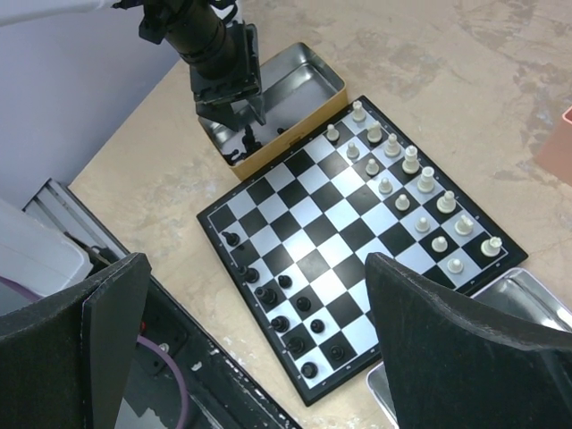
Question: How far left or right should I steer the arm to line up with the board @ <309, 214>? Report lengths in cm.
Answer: 6.4 centimetres right

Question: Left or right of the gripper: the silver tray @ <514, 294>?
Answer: right

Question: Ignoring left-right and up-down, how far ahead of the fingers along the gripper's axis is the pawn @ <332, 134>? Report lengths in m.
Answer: 0.326 metres

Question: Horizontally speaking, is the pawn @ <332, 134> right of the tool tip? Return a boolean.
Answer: true

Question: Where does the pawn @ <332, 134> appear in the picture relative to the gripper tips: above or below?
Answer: above

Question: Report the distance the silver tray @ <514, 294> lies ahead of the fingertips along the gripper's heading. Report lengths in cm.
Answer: 10.8 centimetres

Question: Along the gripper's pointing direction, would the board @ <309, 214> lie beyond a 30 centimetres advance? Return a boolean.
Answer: false

